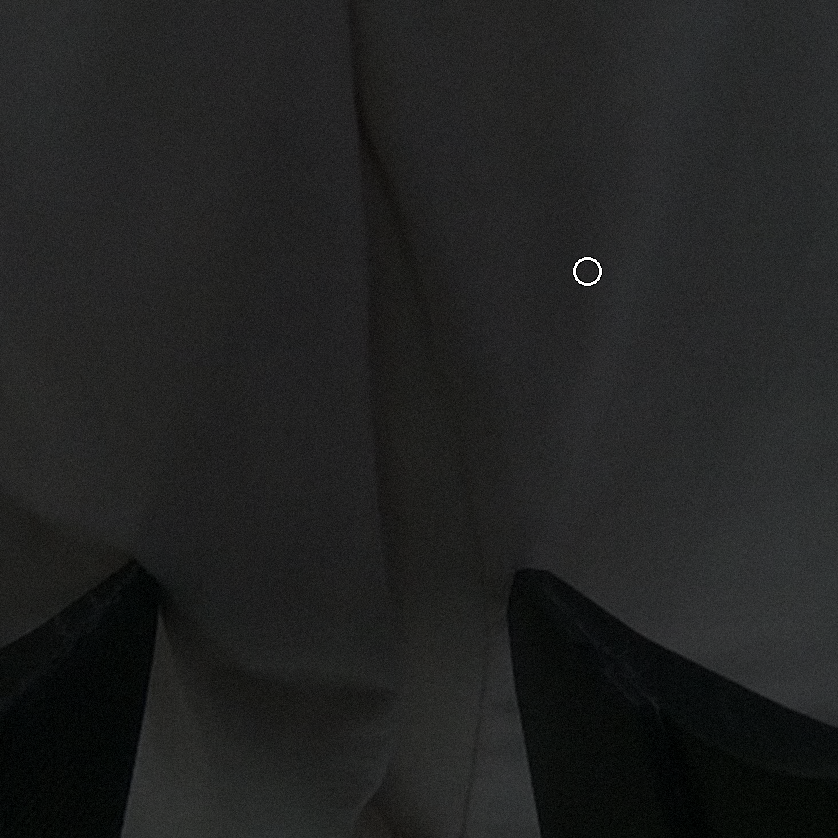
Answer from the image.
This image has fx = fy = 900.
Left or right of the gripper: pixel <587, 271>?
right
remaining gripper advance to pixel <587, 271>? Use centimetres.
3.1 centimeters
